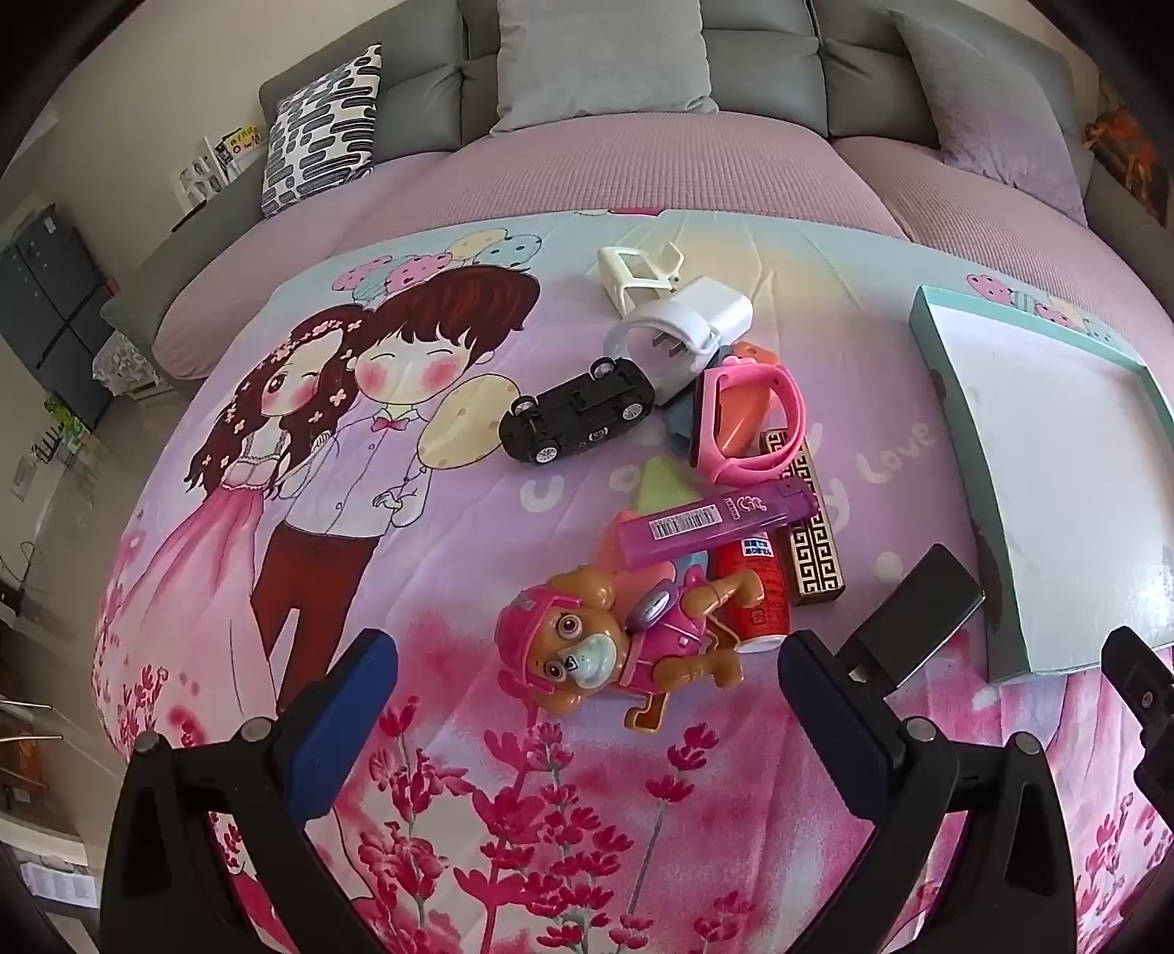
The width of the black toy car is 3.6 centimetres.
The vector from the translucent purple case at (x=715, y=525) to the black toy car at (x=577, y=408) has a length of 8.7 centimetres.
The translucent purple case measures 1.9 centimetres across.
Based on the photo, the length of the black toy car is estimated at 7.6 centimetres.
